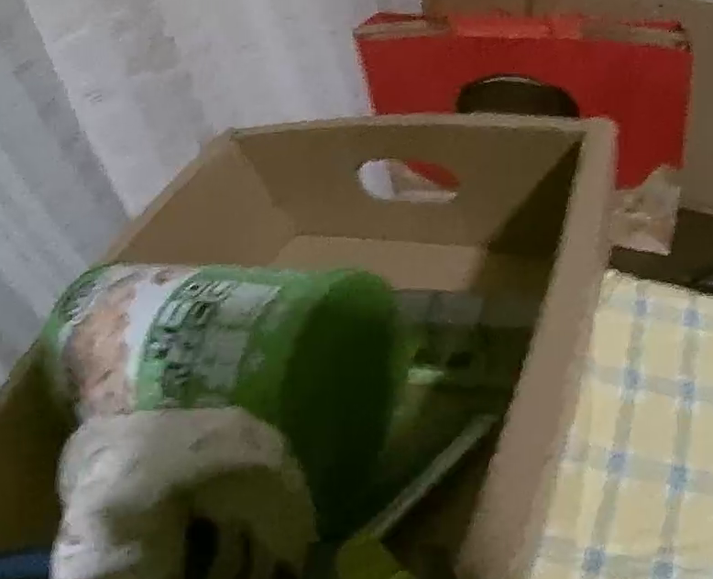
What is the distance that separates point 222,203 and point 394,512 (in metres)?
0.21

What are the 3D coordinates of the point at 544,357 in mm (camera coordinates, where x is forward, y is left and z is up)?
(152, -54, -18)

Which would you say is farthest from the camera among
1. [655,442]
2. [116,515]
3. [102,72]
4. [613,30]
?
[613,30]

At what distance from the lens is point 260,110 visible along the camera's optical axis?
0.40m

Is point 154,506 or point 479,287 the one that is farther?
point 479,287

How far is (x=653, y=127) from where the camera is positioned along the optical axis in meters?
0.46

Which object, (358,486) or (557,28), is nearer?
(358,486)

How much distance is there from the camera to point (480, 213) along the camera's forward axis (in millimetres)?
307

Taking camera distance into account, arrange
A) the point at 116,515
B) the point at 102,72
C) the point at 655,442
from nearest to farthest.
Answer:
the point at 116,515, the point at 655,442, the point at 102,72

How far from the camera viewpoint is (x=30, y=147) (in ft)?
1.02

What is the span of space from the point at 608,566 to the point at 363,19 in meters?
0.54

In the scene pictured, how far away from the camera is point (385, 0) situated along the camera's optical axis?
549 millimetres

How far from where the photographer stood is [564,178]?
10.39 inches

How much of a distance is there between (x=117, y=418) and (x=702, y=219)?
0.63 meters

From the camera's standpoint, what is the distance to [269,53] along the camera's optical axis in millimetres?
395

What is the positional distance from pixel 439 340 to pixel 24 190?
0.932 feet

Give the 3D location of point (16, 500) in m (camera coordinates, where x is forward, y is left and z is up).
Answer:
(0.215, 0.163, -0.090)

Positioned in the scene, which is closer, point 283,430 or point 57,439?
point 283,430

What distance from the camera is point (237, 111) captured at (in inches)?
15.18

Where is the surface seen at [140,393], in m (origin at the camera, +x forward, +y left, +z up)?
(0.192, 0.079, -0.035)

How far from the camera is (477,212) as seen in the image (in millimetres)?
307

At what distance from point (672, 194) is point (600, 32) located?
0.18 metres

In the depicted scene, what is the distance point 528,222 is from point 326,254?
0.418 ft
